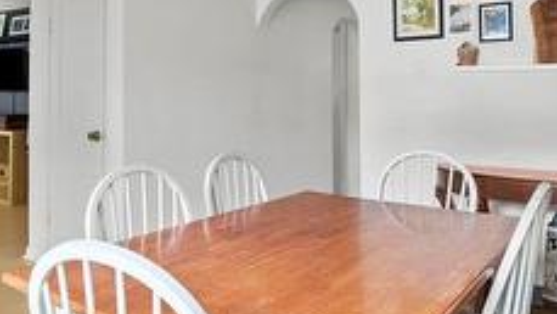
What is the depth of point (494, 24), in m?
3.139
